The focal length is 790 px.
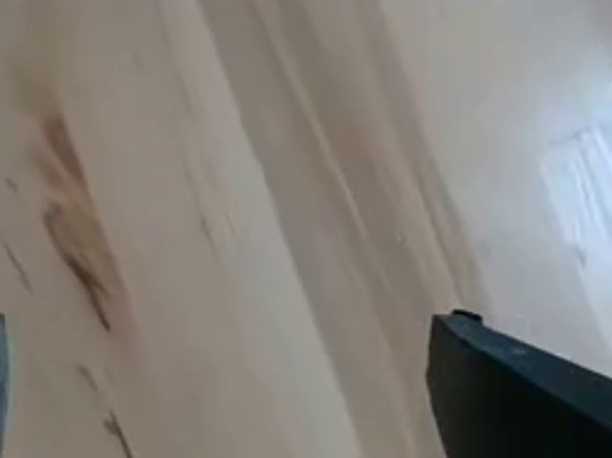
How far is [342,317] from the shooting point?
207mm

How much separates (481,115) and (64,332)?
134 millimetres

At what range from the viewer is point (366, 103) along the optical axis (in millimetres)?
219

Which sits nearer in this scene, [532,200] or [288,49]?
[288,49]

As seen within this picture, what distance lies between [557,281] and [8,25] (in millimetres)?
167

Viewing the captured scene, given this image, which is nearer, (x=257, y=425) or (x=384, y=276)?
(x=257, y=425)

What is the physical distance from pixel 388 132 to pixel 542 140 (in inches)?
2.10

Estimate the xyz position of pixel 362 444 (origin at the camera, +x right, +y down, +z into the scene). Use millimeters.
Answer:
(13, 54, 205)

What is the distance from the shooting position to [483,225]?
9.18 inches

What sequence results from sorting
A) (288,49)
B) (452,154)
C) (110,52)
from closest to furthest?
(110,52), (288,49), (452,154)

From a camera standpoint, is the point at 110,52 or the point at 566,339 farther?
the point at 566,339

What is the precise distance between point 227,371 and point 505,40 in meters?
0.131

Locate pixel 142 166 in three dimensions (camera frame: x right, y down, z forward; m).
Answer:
(-0.039, -0.015, 0.184)

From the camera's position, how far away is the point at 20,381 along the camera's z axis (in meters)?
0.164

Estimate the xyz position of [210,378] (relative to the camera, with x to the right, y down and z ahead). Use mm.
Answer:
(-23, 35, 187)

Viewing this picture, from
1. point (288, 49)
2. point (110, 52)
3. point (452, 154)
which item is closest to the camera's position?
point (110, 52)

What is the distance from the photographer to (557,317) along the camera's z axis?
0.242 meters

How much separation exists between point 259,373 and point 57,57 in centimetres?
8.9

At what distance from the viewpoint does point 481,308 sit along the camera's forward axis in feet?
0.751

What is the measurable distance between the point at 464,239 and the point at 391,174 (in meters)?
0.028

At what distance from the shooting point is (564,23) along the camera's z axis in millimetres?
259

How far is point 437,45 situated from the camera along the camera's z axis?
0.767ft

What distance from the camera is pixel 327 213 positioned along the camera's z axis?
0.209 meters
